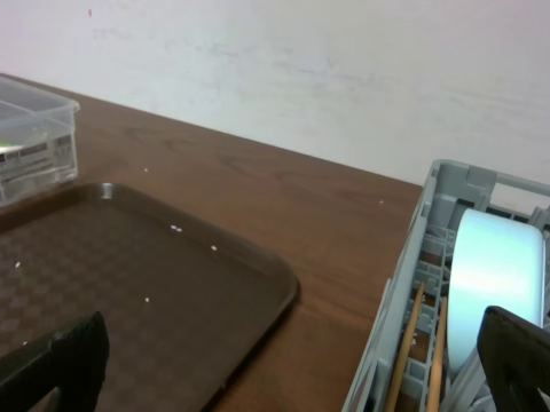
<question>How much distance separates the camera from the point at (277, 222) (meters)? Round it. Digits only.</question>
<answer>0.46</answer>
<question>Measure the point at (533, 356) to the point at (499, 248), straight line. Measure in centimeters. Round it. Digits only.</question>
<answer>18</answer>
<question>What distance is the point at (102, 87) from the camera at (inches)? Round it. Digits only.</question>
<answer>31</answer>
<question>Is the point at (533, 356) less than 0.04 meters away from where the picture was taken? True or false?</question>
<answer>False.</answer>
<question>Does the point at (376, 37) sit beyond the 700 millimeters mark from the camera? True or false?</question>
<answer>False.</answer>
